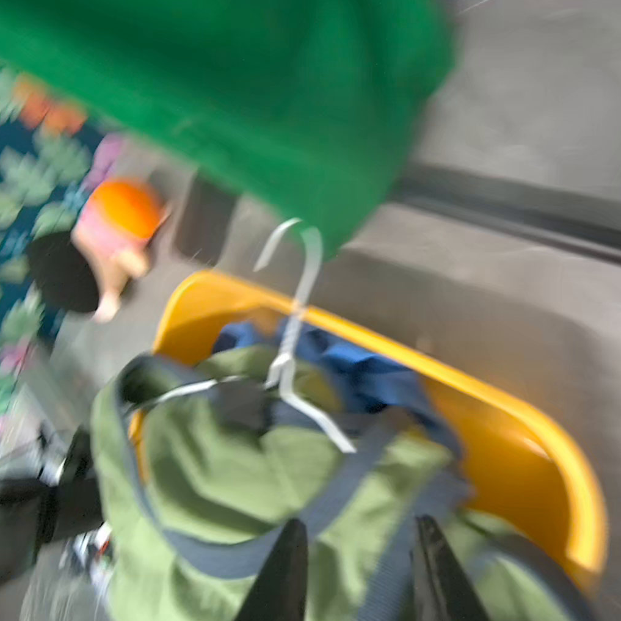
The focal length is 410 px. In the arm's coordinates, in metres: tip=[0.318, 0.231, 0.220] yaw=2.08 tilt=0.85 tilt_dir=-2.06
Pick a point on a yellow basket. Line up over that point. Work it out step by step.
Yellow basket: pixel (526, 467)
Where the gripper would land: (350, 541)
Gap right in the picture ≈ 0.006 m
Gap up in the picture ≈ -0.005 m (measured in the arm's xy plane; from this camera angle, the point appears above the landing spot)
Picture right, in the arm's axes = (cos(yaw), sin(yaw)) = (cos(2.08), sin(2.08)) = (-0.487, 0.873)
Picture up, in the arm's axes = (-sin(yaw), cos(yaw)) = (-0.873, -0.487)
Move = gap right * picture right + gap up * picture up = 0.006 * (-0.487, 0.873) + (-0.005) * (-0.873, -0.487) = (0.001, 0.008) m
Target = tip + move = (0.318, 0.231) + (0.001, 0.008) = (0.319, 0.239) m
Distance to move = sqrt(0.001^2 + 0.008^2) = 0.008 m
Lined up to begin with (within 0.02 m)? 0.008 < 0.02, so yes
